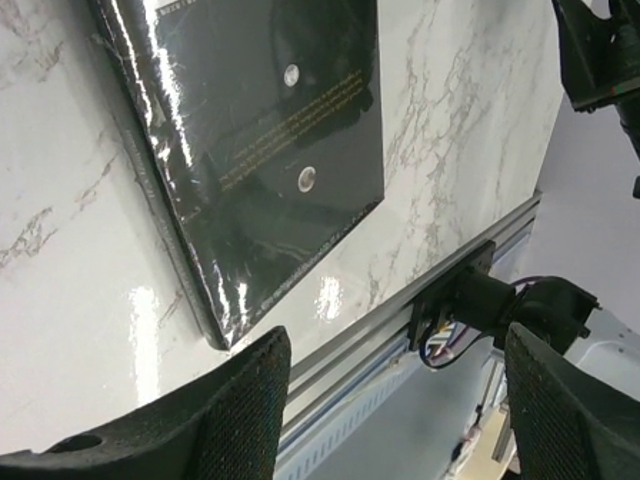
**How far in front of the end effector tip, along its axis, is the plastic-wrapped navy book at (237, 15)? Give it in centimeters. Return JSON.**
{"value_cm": 12.8}

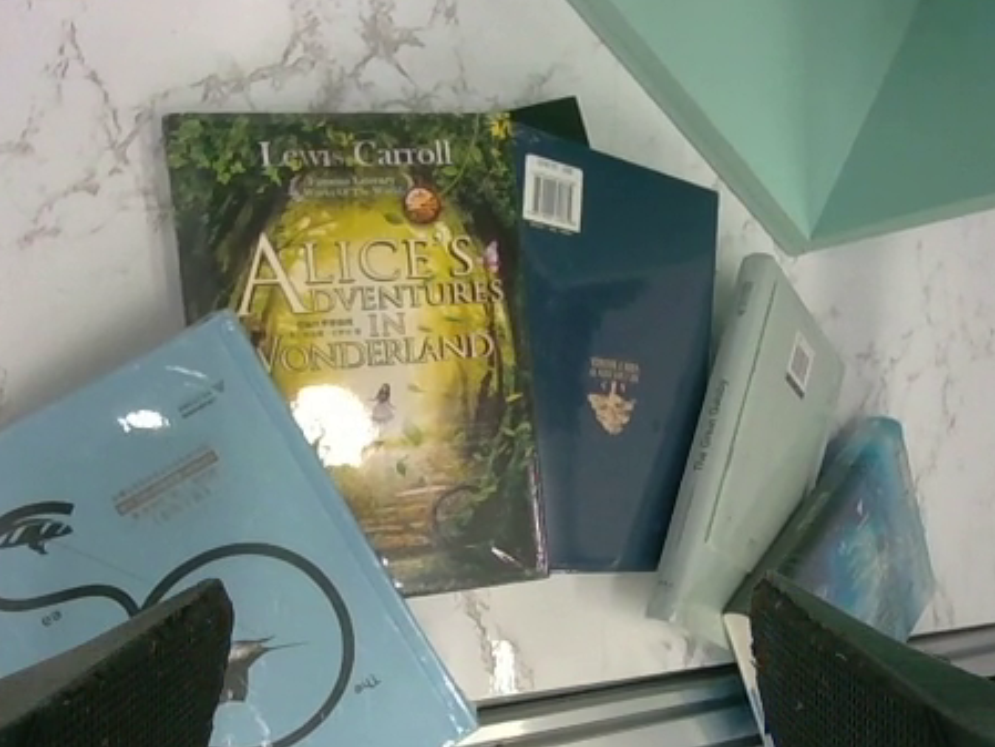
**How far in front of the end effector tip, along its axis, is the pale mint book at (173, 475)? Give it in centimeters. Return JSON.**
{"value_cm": 14.2}

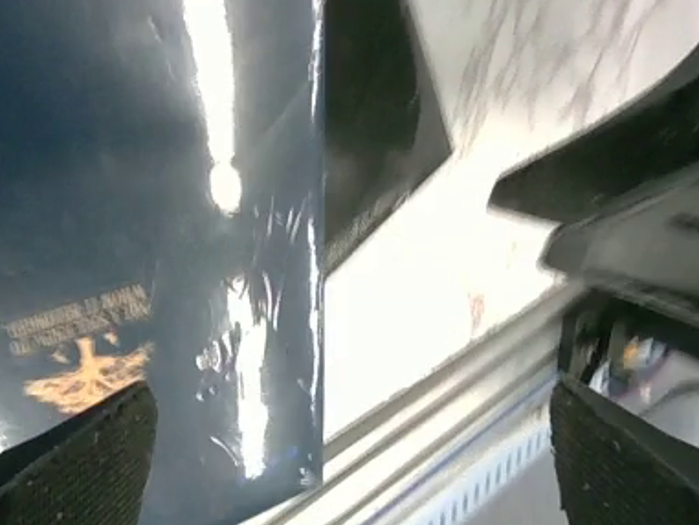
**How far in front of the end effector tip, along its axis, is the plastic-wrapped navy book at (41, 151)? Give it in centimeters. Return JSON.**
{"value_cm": 4.1}

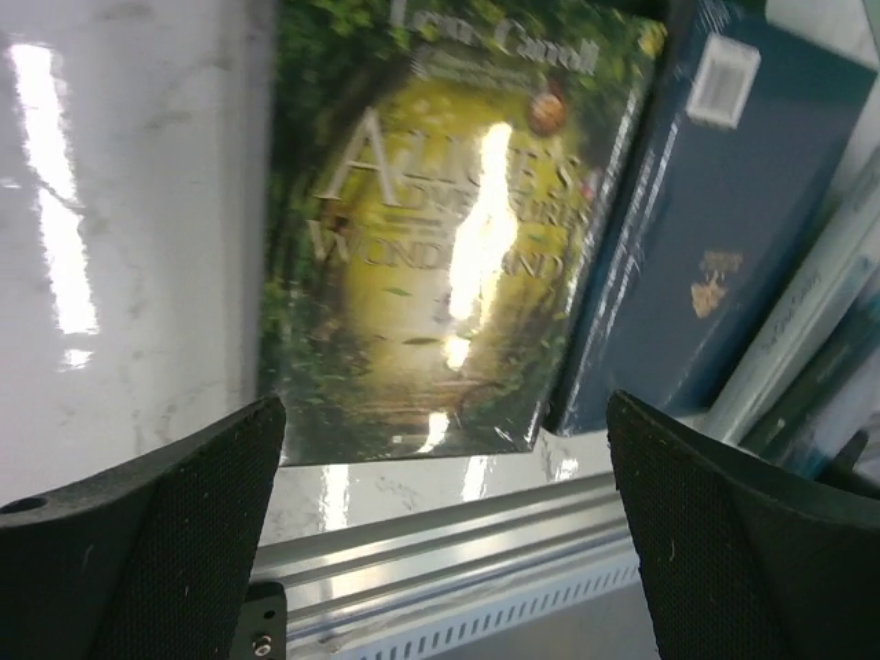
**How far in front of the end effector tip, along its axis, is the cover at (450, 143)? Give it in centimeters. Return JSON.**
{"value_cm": 10.9}

